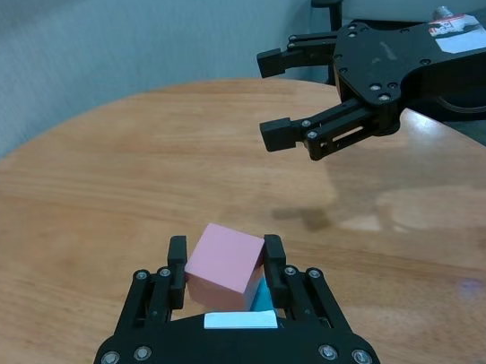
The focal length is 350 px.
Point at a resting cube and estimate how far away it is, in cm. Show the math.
Location: (223, 272)
Endpoints: (212, 307), (236, 231)
Span in the image = sqrt((236 - 212)^2 + (307 - 231)^2) = 80 px
Actual span: about 4.0 cm
Distance = focal length * actual span / span in the image = 350 * 4.0 / 80 = 17.5 cm
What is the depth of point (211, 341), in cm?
9.8
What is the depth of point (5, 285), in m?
0.291
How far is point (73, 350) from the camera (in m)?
0.242
